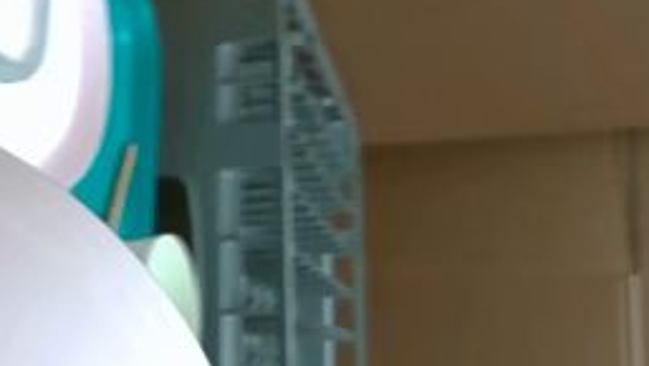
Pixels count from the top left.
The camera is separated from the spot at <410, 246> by 114.5 cm.
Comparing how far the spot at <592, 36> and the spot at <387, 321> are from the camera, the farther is the spot at <387, 321>.
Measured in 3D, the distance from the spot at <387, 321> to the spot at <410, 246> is 10.9 cm.
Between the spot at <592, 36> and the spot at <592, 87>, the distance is 12.7 cm.
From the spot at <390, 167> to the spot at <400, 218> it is 7.5 cm.
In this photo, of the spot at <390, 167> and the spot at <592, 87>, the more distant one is the spot at <390, 167>.
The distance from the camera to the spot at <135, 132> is 55.2 cm.
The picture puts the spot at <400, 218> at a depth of 115.9 cm.
